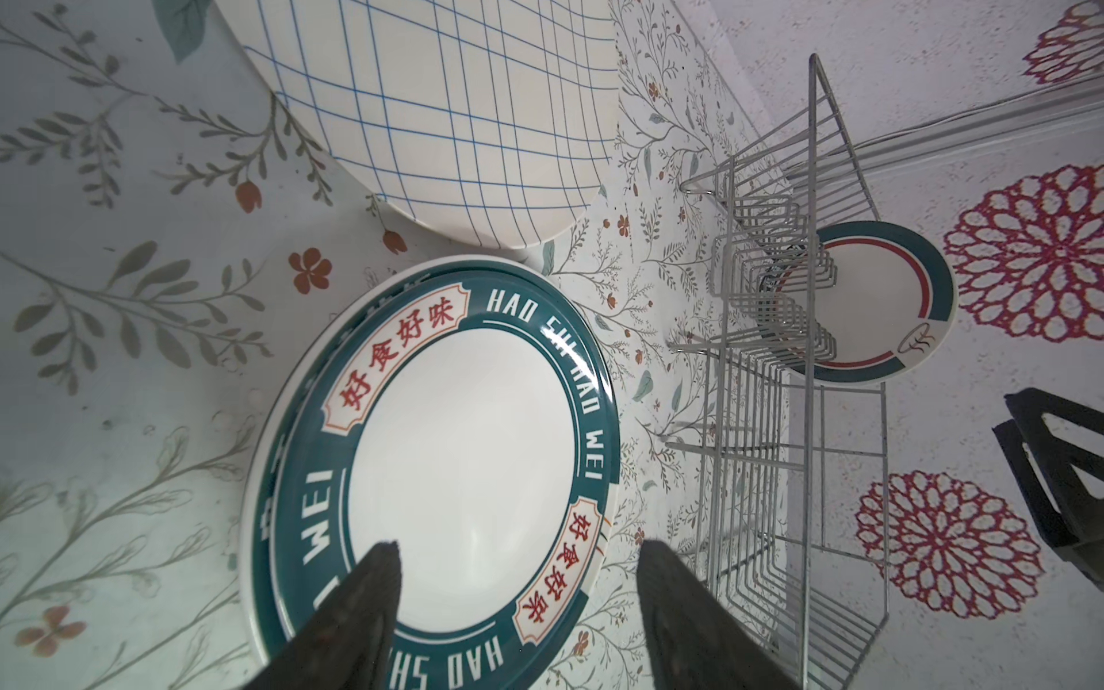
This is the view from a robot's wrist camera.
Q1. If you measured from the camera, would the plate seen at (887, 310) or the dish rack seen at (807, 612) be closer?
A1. Going with the dish rack.

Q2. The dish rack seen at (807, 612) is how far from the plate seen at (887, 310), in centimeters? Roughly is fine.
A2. I'd say 34 centimeters.

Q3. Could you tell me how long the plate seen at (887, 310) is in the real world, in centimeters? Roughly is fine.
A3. That's around 16 centimeters.

